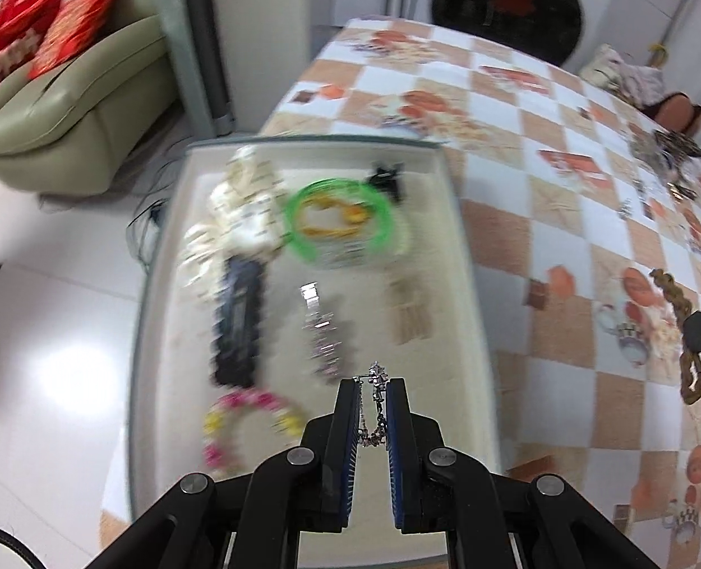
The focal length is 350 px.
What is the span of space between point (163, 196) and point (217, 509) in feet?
3.644

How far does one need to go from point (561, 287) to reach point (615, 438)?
0.445 feet

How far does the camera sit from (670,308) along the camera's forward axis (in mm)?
245

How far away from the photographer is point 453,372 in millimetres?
211

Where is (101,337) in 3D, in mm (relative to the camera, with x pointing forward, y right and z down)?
(764, -689, 134)

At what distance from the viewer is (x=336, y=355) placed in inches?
8.29

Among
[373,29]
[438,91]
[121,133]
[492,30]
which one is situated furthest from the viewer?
[492,30]

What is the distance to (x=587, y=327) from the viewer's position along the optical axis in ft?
0.761

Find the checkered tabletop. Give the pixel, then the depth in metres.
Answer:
(538, 209), 0.282 metres

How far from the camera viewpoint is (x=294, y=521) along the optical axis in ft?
0.201

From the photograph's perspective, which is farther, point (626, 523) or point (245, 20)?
point (245, 20)

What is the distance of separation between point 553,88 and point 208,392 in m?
0.565

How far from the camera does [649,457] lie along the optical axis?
0.593 ft

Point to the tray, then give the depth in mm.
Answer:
[460,276], 225 mm

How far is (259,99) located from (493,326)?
1.045m

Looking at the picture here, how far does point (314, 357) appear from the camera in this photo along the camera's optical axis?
20.9cm

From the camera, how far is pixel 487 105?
351mm

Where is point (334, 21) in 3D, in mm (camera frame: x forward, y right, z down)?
(933, -72, -904)

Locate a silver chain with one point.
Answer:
[374, 411]

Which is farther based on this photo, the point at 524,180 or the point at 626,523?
the point at 524,180
